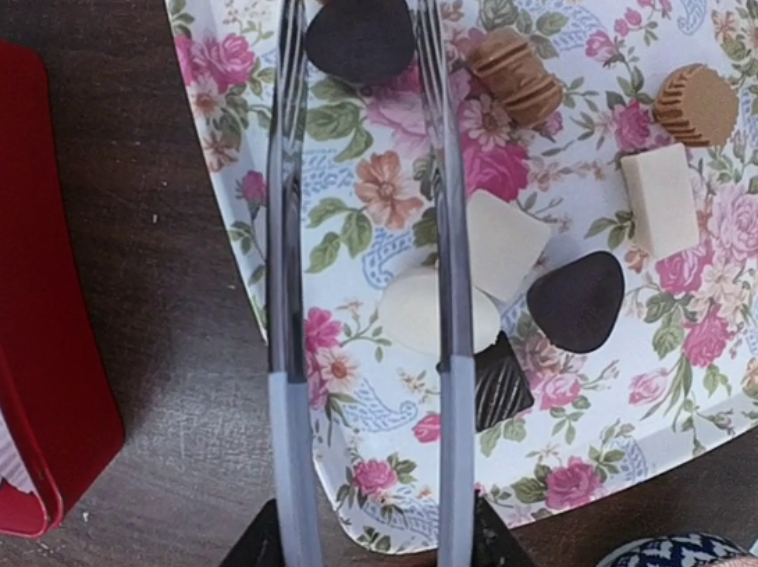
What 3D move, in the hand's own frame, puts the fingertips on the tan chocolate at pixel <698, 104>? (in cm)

10.7cm right, 8.7cm up, 7.3cm forward

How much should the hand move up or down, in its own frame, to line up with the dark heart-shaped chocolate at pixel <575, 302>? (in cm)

2.1cm up

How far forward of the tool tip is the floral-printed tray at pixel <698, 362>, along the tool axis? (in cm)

7.1cm

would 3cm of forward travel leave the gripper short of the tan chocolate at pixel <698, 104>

yes

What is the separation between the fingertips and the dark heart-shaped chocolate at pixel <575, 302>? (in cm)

8.9cm

